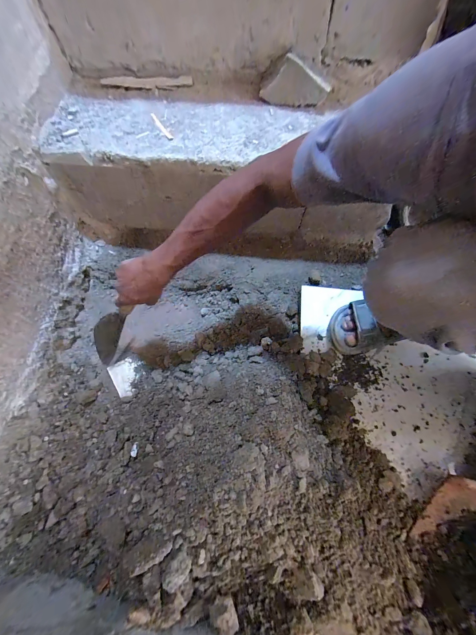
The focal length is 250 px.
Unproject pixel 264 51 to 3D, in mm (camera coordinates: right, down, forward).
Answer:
(59, -586, 546)

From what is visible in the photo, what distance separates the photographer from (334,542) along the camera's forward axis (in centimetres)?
37.1

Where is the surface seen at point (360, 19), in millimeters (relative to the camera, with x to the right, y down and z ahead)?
(238, -580, 480)

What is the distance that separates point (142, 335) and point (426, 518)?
2.317 feet

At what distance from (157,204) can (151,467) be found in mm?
584

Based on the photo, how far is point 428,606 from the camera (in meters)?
0.367

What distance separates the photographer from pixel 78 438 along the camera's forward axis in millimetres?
546

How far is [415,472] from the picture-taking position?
46.3cm

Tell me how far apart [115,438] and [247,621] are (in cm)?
37.6

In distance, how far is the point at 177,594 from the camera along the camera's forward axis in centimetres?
37.4

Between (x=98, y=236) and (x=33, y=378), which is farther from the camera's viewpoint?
(x=98, y=236)

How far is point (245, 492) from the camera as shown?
352mm

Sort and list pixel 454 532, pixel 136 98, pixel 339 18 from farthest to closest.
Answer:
pixel 136 98, pixel 339 18, pixel 454 532

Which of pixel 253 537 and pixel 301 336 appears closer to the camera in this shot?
pixel 253 537

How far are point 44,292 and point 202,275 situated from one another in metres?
0.372

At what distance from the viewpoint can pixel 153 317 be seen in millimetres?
693

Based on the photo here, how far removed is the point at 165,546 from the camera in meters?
0.382

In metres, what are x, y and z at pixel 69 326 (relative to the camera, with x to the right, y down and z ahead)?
(-0.441, 0.022, 0.645)

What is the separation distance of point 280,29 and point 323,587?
0.995 m

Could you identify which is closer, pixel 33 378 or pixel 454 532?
pixel 454 532

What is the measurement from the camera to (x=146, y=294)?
0.436m

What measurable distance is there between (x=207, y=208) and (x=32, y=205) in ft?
1.417

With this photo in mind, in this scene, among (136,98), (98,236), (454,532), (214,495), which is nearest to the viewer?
(214,495)
